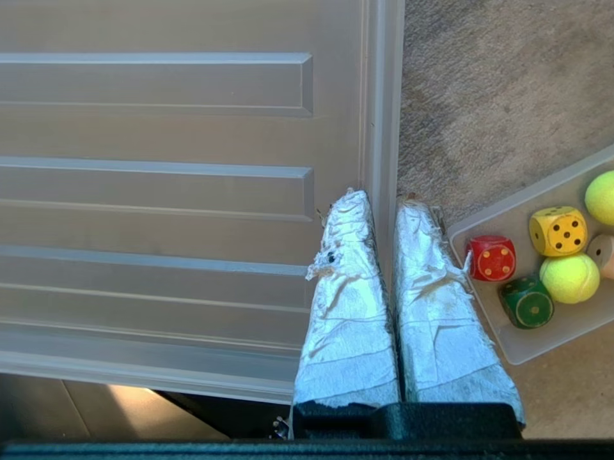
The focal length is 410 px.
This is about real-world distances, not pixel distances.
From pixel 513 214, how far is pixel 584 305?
137 millimetres

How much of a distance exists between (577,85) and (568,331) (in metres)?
0.293

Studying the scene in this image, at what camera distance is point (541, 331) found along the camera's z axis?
0.464m

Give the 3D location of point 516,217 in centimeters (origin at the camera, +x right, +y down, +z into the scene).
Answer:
(25.9, -1.5, 48.5)

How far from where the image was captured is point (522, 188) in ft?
1.604

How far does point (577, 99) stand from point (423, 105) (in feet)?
0.614

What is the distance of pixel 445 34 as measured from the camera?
0.474 m

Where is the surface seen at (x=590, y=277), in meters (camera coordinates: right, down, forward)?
(0.323, 0.055, 0.438)

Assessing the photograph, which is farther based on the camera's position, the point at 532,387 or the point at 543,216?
the point at 532,387

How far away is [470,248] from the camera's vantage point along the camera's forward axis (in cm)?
47.9

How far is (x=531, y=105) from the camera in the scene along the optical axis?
47.4cm

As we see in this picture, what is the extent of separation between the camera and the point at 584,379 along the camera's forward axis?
0.518 metres

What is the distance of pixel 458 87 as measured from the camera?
18.95 inches

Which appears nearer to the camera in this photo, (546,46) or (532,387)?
(546,46)

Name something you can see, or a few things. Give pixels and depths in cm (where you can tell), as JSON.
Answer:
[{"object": "red die", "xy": [490, 259], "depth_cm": 45.8}, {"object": "flat ribbed tray", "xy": [126, 134]}, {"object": "green die", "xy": [526, 303], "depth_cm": 46.2}, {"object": "yellow die", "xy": [558, 231], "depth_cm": 44.3}]

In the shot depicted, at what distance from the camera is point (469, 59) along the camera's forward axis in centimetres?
47.5

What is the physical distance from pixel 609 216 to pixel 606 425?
1.006ft

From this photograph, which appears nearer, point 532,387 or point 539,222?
point 539,222
